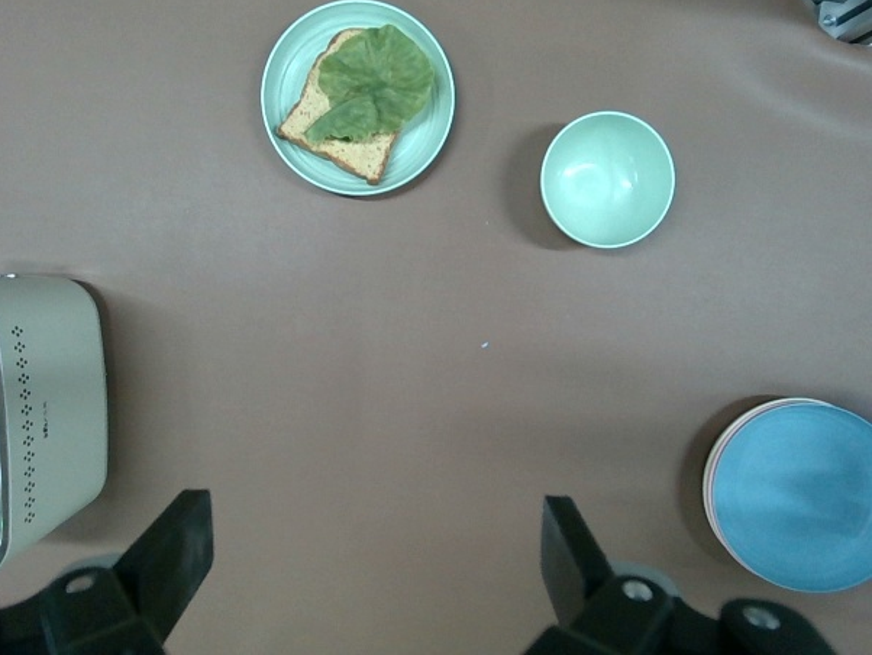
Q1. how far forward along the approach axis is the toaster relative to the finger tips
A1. I'd say 29.9 centimeters.

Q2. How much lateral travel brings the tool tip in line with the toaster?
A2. Should be 31.5 centimeters left.

